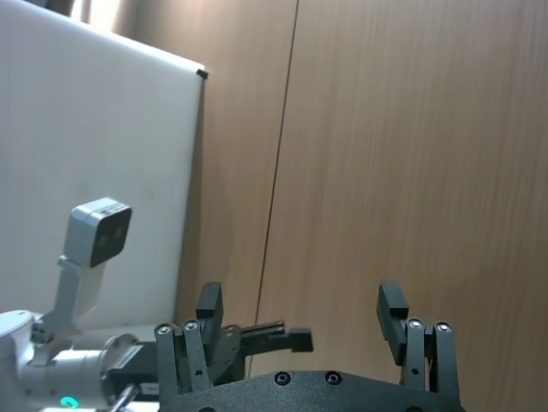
**Question:** how far between the spot at 65,328 and the spot at 167,8
[metres]
**Answer:** 1.057

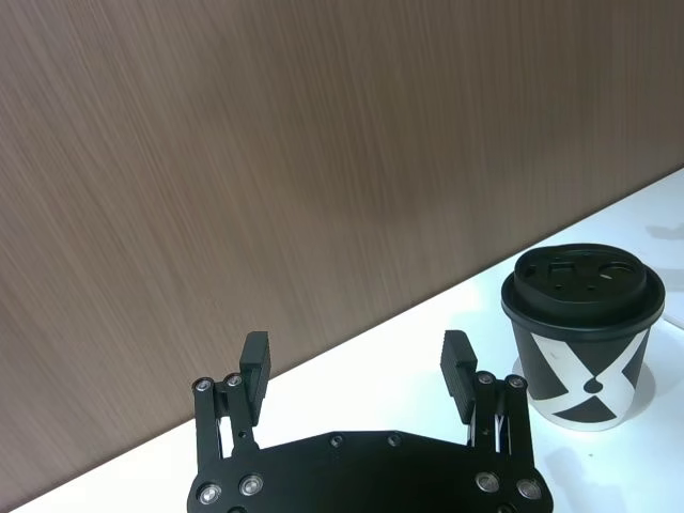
**Question:** how far between the spot at 643,418 and the spot at 304,183
[metres]
**Answer:** 0.306

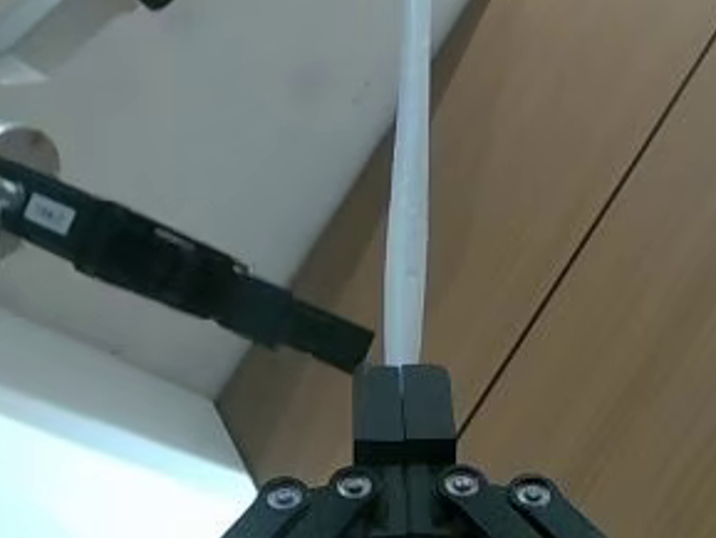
**Question:** how far between the spot at 107,358 and the spot at 68,169
[metres]
**Answer:** 0.179

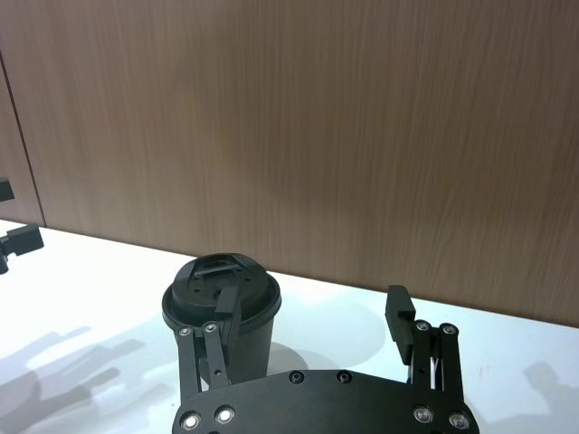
**Question:** how far between the spot at 250,78 and the spot at 404,180
[metres]
**Answer:** 0.208

